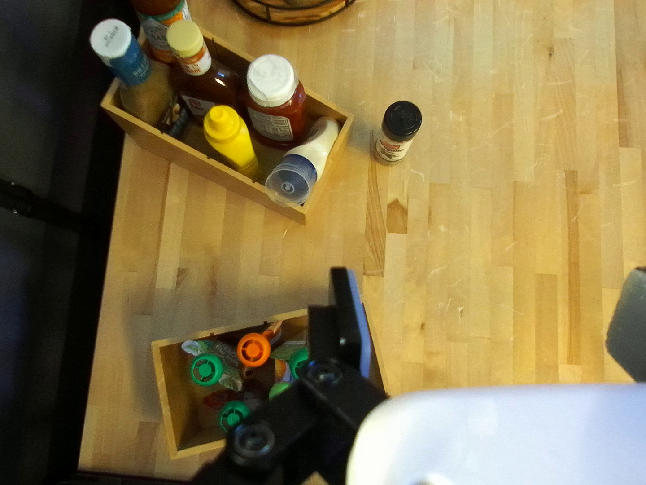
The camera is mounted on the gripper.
Prompt: To put the condiment box located at 189,152 at the image centre by turning the camera, should the camera turn right or left?
Response: left

Prompt: A lid slides in horizontally and hides the black-capped spice jar only after hiding the yellow bottle located at 227,135. From which side of the image does it enter: right or left?
Response: left

Prompt: Suppose the image is rotated 180 degrees. Which of the black-capped spice jar or the orange cap located at 254,347 would end up nearer the bottom edge?
Response: the black-capped spice jar

Prompt: From the camera's view, would pushing the yellow bottle located at 227,135 on its left side make it slide toward the black-capped spice jar?
Response: yes

